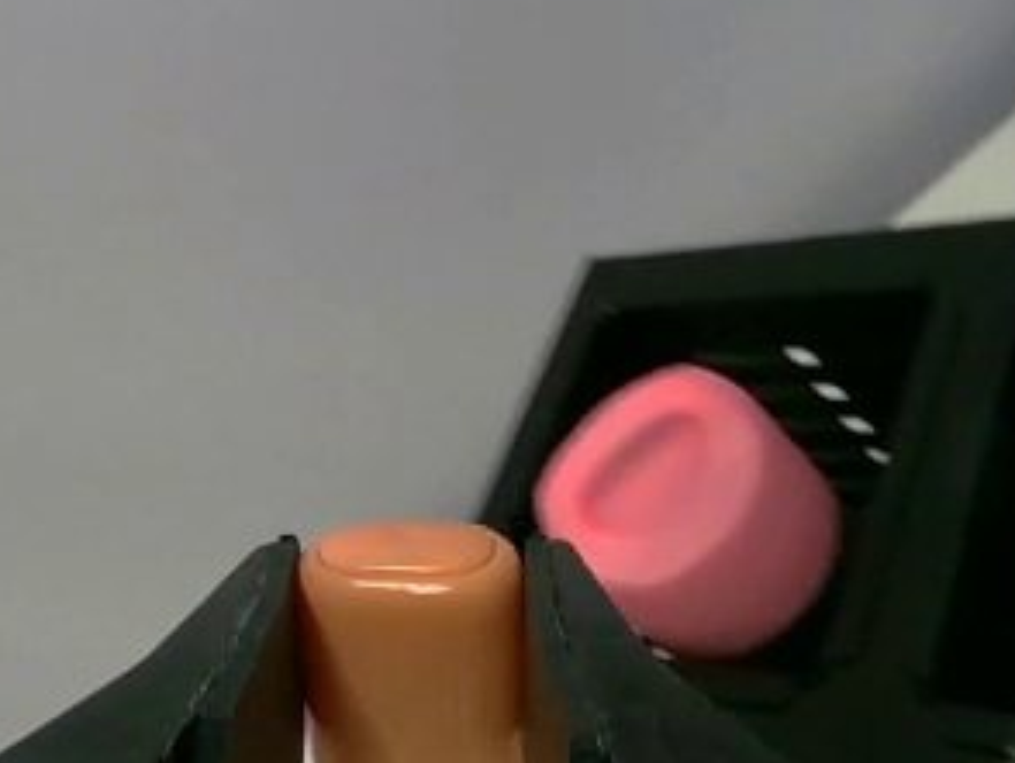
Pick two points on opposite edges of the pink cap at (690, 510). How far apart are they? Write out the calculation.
Physical size ≈ 4.6 cm
Edges: (596, 408), (793, 620)
Size in the image = √((793 - 596)² + (620 - 408)²) = 289 px
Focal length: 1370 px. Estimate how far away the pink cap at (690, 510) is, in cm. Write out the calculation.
Distance = focal length × physical size / size in the image = 1370 × 4.6 / 289 = 21.8 cm
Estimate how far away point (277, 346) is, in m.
0.41
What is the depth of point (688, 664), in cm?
21.9
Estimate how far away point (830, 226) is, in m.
0.44
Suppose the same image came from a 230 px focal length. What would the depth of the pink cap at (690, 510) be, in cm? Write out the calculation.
Distance = focal length × physical size / size in the image = 230 × 4.6 / 289 = 3.7 cm
